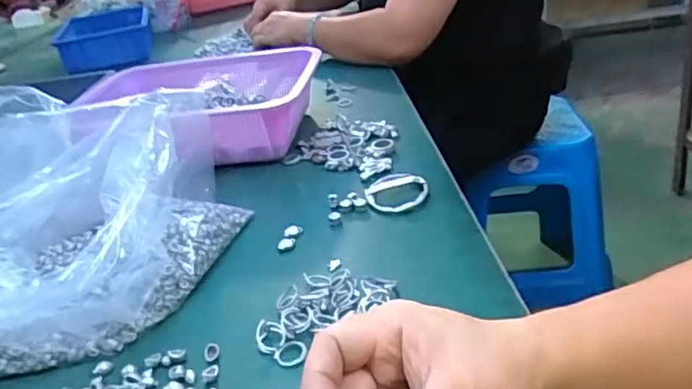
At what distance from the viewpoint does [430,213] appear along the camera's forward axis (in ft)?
1.746

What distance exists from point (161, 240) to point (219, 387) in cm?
15.0

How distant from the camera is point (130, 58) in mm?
1147

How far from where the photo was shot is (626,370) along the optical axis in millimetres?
299

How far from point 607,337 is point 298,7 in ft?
3.199

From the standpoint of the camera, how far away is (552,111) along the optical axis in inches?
44.46

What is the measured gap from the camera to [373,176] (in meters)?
0.606

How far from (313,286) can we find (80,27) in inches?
44.11

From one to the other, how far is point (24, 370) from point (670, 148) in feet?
6.298

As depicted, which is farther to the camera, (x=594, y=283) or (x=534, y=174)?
(x=594, y=283)

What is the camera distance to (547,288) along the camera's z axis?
3.952 feet

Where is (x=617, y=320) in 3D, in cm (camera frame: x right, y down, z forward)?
(13.9, 6.4, 30.3)

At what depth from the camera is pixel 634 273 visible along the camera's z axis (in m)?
1.466

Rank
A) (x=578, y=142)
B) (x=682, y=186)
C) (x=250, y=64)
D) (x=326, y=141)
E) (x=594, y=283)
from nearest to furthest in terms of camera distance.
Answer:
(x=326, y=141) → (x=250, y=64) → (x=578, y=142) → (x=594, y=283) → (x=682, y=186)

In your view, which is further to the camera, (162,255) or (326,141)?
(326,141)

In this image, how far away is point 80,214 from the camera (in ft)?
1.867

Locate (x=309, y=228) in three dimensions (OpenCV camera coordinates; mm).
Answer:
(-33, 31, 544)

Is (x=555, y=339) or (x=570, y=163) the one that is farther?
(x=570, y=163)

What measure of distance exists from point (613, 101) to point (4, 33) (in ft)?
6.607

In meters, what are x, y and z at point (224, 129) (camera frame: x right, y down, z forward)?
(-0.130, -0.071, 0.632)

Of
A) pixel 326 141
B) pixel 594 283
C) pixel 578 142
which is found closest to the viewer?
pixel 326 141

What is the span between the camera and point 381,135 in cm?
68.1

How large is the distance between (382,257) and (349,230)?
2.44 inches
